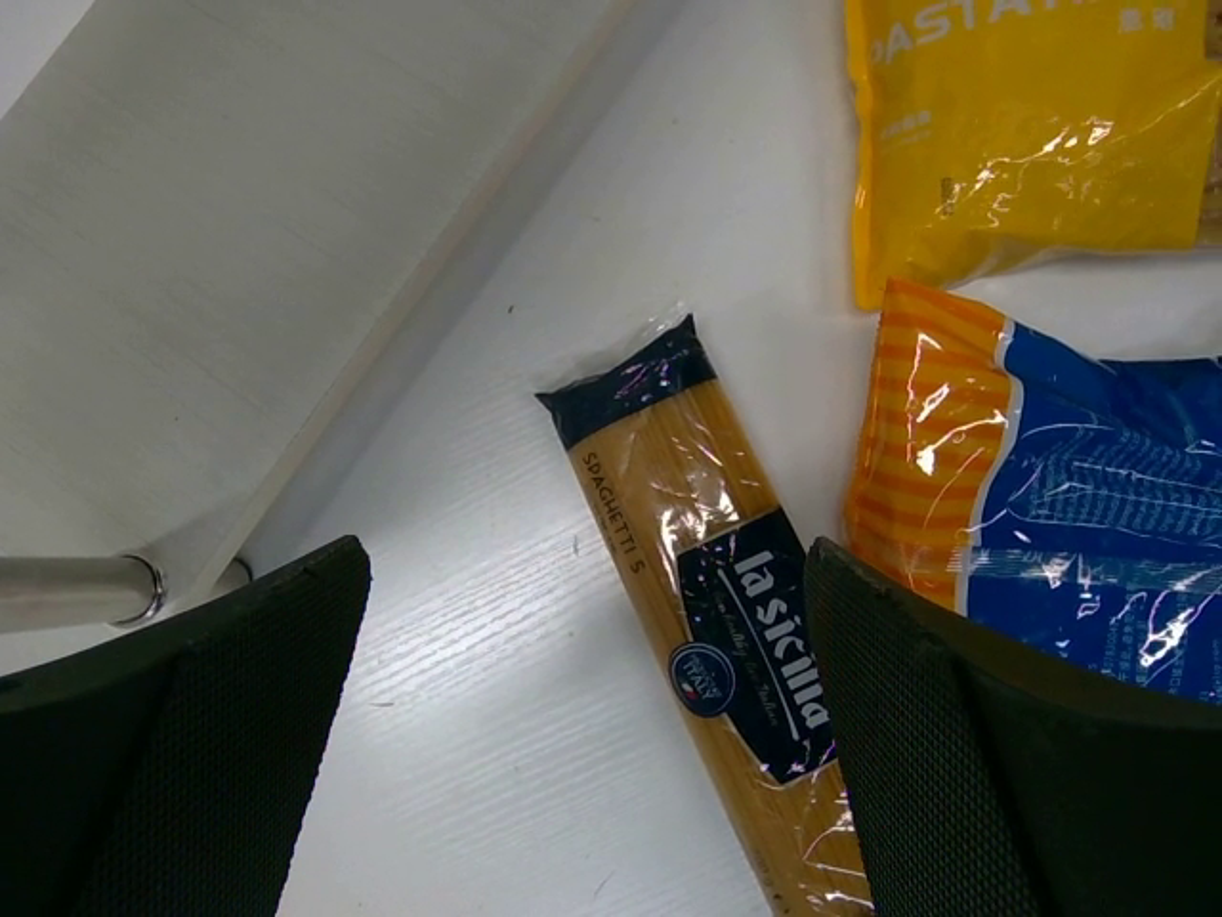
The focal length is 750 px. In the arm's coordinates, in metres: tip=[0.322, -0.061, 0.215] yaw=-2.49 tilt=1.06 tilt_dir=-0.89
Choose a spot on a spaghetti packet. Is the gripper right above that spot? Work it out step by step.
Spaghetti packet: at (715, 612)
Where the gripper would land: (625, 578)
Gap right in the picture ~ 0.039 m
Gap up in the picture ~ -0.015 m
Picture right, in the arm's axes = (cos(yaw), sin(yaw)) = (cos(-2.49), sin(-2.49)) = (-0.795, -0.606)
Picture up, in the arm's axes = (-sin(yaw), cos(yaw)) = (0.606, -0.795)
Move = gap right * picture right + gap up * picture up = 0.039 * (-0.795, -0.606) + (-0.015) * (0.606, -0.795) = (-0.040, -0.012) m
New position = tip + move = (0.322, -0.061) + (-0.040, -0.012) = (0.282, -0.073) m
Length of the move = sqrt((-0.040)**2 + (-0.012)**2) = 0.042 m
Lined up (within 0.02 m)? 0.042 >= 0.02, so no
